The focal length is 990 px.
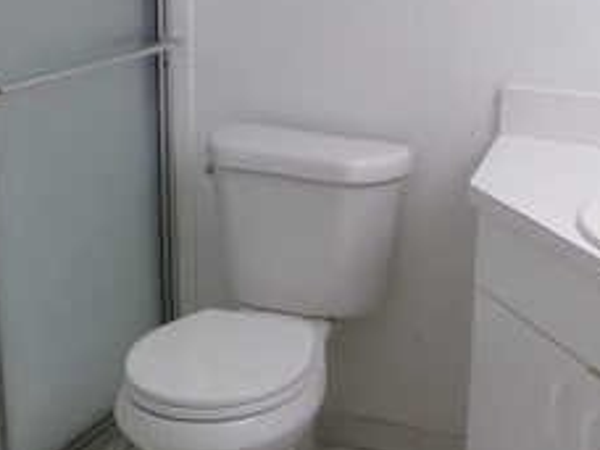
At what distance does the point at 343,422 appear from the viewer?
2.47 metres

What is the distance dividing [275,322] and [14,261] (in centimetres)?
53

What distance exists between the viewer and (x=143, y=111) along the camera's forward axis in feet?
7.76

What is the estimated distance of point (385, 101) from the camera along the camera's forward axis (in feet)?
7.13

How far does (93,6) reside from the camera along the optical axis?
2.13m

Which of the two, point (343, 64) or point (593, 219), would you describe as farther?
point (343, 64)

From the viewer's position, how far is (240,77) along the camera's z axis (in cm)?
229

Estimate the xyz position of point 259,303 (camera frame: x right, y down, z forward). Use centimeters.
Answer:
(-8, 17, 222)

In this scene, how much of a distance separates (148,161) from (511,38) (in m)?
0.93

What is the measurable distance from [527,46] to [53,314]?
1.15m

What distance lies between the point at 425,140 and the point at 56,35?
804mm

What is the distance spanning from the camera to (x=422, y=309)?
2.30m

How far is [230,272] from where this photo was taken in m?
2.23

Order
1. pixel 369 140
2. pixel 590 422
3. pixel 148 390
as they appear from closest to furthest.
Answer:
pixel 590 422, pixel 148 390, pixel 369 140

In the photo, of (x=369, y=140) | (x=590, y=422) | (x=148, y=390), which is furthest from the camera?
(x=369, y=140)

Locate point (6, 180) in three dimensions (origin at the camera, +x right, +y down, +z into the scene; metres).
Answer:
(-0.56, -0.09, 1.99)

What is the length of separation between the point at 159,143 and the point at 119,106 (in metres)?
0.17

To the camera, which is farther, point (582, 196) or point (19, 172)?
point (19, 172)

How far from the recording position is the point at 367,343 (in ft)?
7.84

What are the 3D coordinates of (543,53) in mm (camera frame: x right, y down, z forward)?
(511, -358, 2004)

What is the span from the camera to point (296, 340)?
199 centimetres

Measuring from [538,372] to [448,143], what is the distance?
657mm

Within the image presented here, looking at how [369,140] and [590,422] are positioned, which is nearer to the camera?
[590,422]
